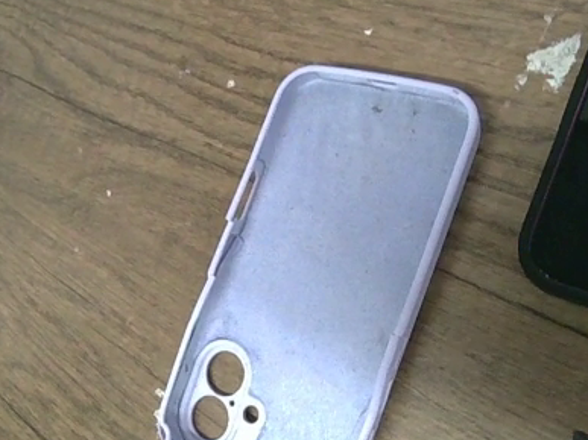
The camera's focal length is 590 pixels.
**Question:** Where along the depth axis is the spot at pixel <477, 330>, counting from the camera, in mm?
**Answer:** 186 mm

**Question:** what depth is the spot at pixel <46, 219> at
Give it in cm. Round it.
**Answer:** 28 cm

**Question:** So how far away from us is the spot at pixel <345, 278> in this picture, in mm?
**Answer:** 205 mm

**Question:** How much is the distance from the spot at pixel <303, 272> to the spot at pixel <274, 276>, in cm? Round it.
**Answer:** 1 cm

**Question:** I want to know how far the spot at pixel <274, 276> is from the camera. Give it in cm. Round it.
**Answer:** 22 cm

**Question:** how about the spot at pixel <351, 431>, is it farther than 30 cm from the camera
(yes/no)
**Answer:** no

